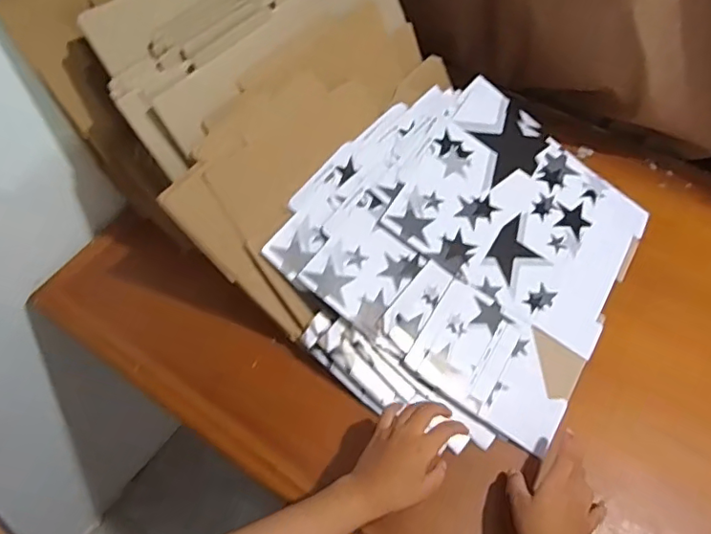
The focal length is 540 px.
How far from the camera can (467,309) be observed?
2.309ft

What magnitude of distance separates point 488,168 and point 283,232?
1.040 feet

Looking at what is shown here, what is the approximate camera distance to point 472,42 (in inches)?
37.08

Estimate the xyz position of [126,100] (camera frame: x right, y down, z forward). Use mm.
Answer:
(-260, -190, 617)

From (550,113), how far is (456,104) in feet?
0.77

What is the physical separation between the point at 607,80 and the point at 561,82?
7.9 centimetres

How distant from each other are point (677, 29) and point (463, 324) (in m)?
0.47

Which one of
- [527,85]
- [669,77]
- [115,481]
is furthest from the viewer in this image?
[115,481]

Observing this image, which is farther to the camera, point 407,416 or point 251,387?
point 251,387

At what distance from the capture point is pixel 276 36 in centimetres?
69.6

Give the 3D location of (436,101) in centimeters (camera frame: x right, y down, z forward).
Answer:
(12.1, -24.6, 81.1)

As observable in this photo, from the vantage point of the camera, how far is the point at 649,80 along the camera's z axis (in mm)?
770

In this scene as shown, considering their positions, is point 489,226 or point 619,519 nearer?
point 619,519

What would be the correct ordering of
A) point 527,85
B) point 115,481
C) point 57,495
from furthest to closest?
point 115,481, point 57,495, point 527,85

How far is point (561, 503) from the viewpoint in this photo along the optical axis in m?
0.56

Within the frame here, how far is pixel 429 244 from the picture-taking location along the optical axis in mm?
729

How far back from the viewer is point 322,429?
67.3 centimetres

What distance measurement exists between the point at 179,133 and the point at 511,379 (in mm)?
507

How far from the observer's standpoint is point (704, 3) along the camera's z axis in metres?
0.67

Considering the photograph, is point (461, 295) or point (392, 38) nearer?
point (461, 295)

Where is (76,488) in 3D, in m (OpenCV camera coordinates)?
(-0.621, 0.493, 1.209)

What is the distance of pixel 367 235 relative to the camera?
2.363 ft

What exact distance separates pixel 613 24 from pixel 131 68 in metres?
0.62
